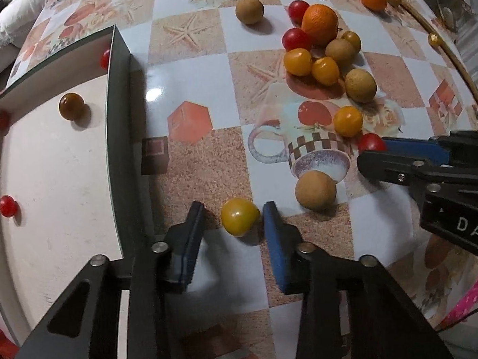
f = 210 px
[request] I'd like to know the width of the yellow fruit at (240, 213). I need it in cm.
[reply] 2.1
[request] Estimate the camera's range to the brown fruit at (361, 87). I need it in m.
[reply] 0.129
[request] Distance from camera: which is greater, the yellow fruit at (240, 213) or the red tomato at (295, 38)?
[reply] red tomato
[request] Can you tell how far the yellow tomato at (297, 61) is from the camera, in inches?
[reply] 5.4
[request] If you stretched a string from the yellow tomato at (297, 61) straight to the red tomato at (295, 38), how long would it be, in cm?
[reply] 2.3
